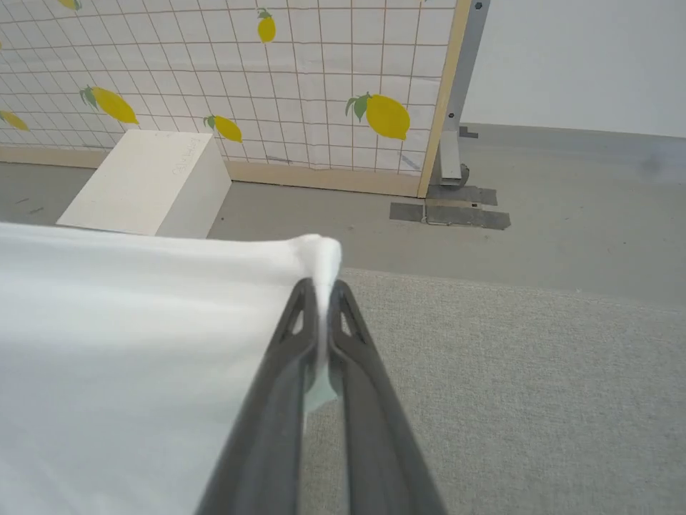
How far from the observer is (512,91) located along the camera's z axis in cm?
77.0

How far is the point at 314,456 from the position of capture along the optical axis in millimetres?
204

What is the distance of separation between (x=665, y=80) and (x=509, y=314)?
767 millimetres

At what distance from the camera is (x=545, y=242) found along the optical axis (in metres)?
0.742

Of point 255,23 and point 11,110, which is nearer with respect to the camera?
point 255,23

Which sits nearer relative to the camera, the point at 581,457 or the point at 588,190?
the point at 581,457

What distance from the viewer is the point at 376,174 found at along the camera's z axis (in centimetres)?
78.1

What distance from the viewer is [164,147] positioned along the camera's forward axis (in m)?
0.736

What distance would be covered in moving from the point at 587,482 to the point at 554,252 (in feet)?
1.986

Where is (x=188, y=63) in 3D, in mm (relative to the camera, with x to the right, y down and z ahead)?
(-287, -362, 623)

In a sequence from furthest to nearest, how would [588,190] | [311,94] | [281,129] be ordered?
[588,190] > [281,129] > [311,94]

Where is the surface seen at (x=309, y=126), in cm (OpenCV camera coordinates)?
(-6.7, -26.4, 70.4)

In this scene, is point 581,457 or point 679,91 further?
point 679,91

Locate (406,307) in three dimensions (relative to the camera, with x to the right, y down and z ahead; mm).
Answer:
(49, 38, 276)

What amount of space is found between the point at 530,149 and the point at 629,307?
0.714 m

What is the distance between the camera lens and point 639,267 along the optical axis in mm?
705

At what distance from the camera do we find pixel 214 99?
67.9 centimetres

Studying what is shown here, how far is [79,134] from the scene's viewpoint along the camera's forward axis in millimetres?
811

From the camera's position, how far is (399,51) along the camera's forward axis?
565 mm

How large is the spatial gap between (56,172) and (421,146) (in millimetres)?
994

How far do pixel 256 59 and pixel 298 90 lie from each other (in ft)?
0.294

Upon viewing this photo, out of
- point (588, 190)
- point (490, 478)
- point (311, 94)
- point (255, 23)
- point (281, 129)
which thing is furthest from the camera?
point (588, 190)

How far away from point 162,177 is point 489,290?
649 mm
